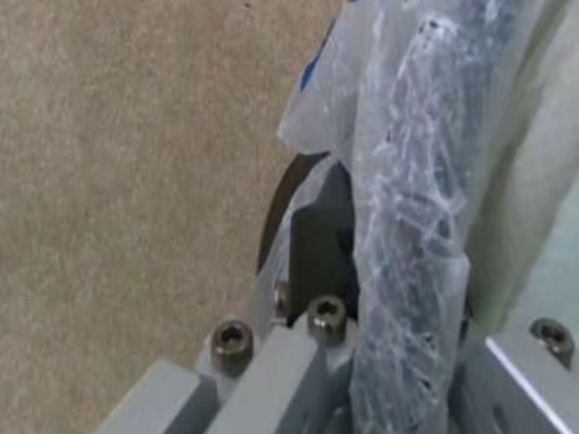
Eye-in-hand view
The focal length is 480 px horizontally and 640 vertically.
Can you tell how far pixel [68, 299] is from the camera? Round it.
Around 0.36 m

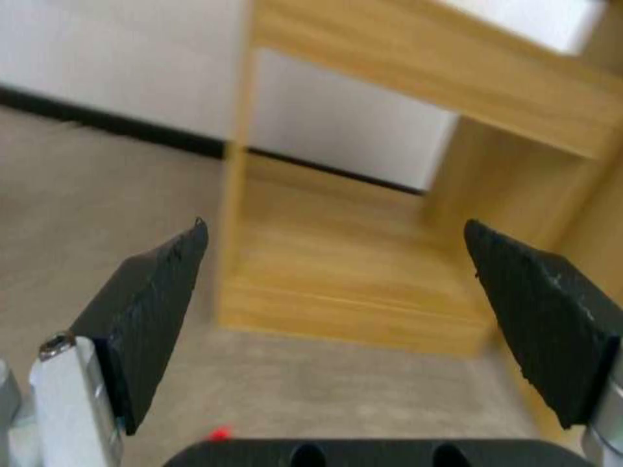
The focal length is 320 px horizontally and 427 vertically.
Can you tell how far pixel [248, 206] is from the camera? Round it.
Around 0.74 m

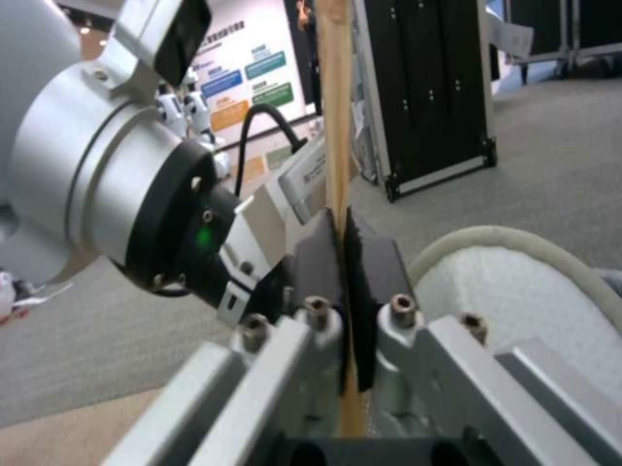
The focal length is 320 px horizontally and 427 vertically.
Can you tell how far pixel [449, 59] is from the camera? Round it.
Around 1.19 m

